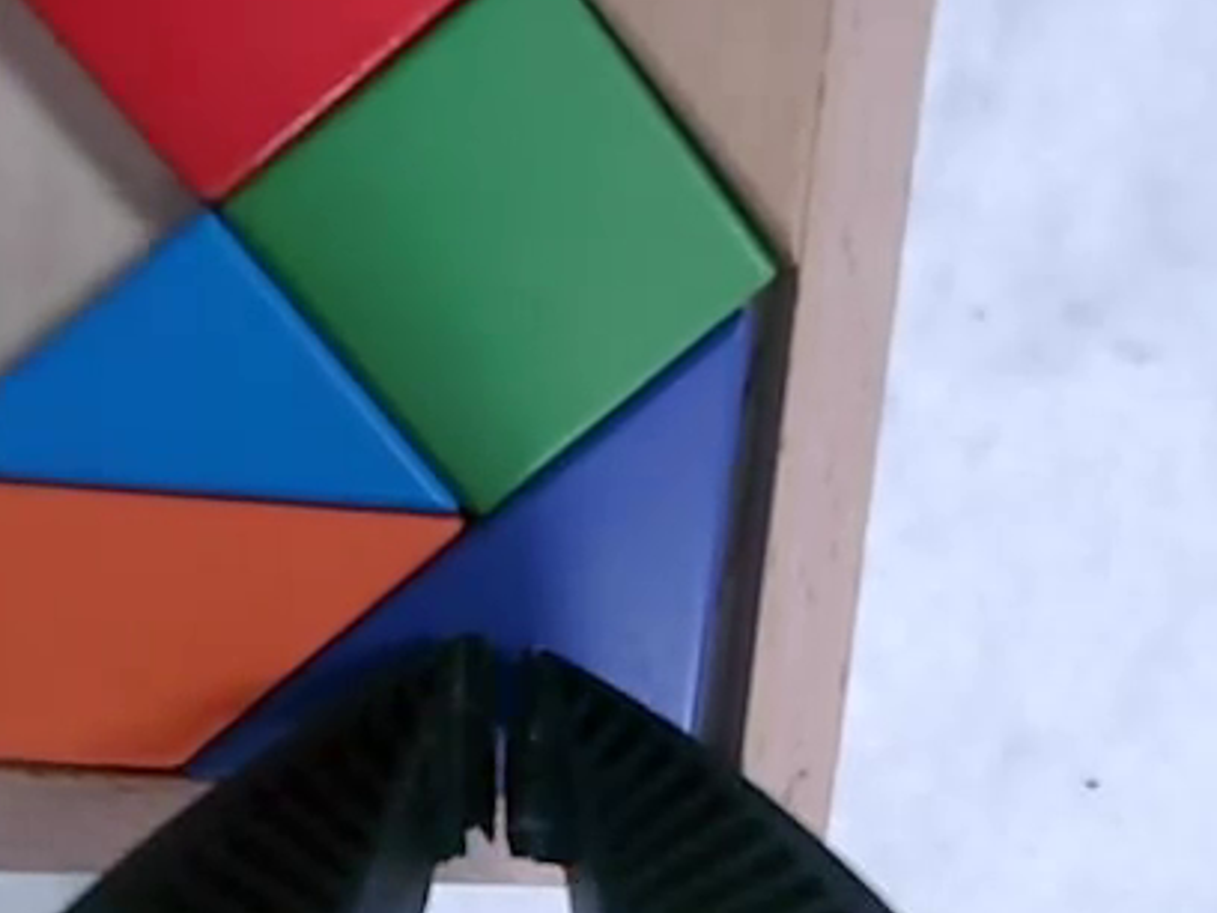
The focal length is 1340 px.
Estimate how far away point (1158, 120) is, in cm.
13.4
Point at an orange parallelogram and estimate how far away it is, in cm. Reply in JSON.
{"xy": [28, 625], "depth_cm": 11.8}
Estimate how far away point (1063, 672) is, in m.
0.141
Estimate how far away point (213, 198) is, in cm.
11.1
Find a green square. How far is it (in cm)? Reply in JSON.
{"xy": [496, 228], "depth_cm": 11.5}
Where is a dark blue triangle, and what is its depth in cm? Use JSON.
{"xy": [607, 559], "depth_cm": 12.3}
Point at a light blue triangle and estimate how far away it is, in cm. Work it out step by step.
Position in the image: (189, 392)
Edges: (182, 494), (203, 217)
Apparent size = sqrt((203 - 182)**2 + (494 - 217)**2) = 278 px
Real size ~ 2.3 cm
Distance = focal length * real size / apparent size = 1340 * 2.3 / 278 = 11.1 cm
